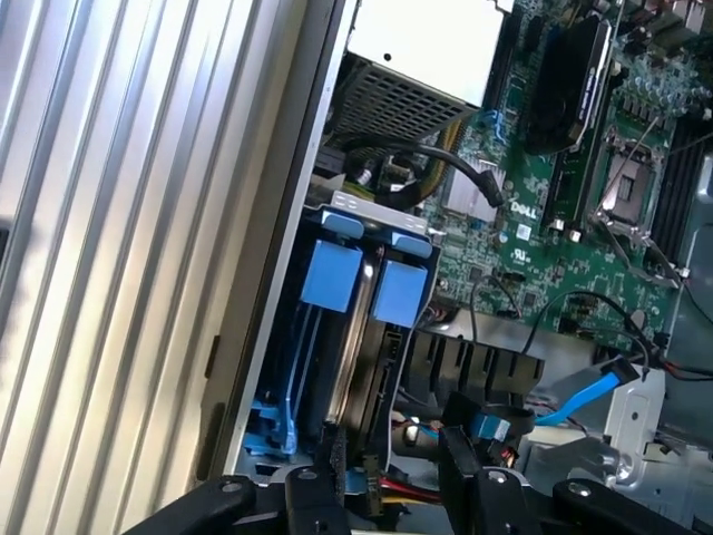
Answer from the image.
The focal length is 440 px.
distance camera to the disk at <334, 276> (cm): 18.2
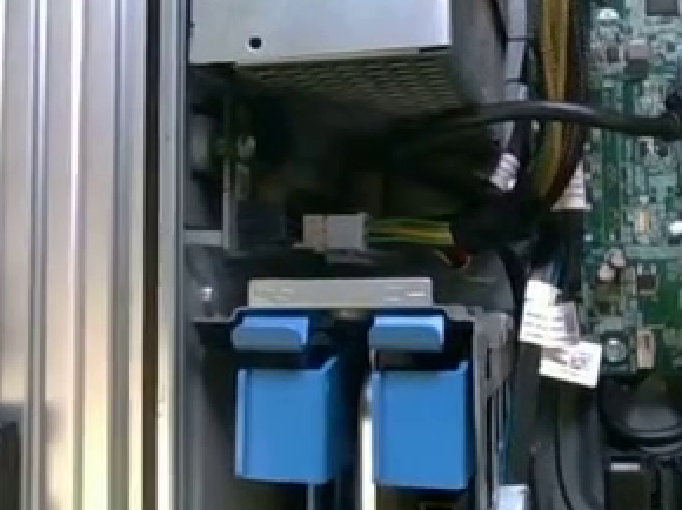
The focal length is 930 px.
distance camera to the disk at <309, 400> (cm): 22.0
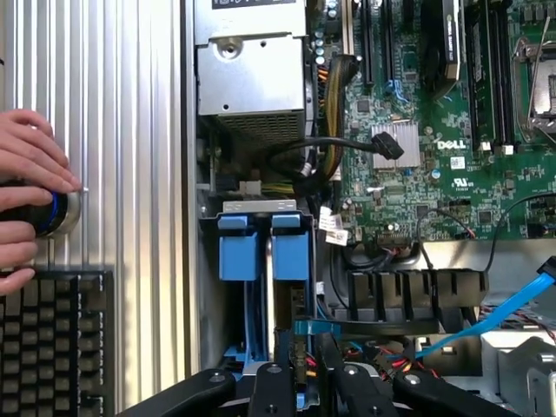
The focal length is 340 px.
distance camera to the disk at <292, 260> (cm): 20.4
